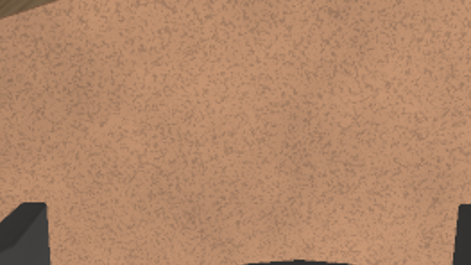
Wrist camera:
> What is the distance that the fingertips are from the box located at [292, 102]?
Something like 8.0 cm.
